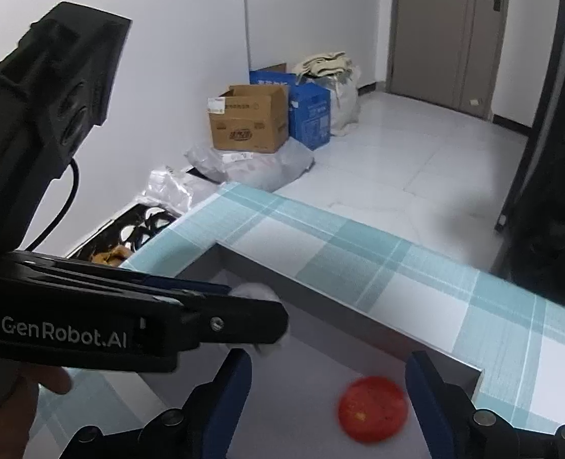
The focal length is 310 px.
Camera distance of point x=209, y=171 (centimetres)? Return JSON. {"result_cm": 113.0}
Is the distance from the camera to point x=257, y=146 smaller than the distance from the camera to point x=466, y=21? Return JSON. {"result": true}
Camera-to-point x=363, y=281 range (centimetres)? Return JSON. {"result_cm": 25.0}
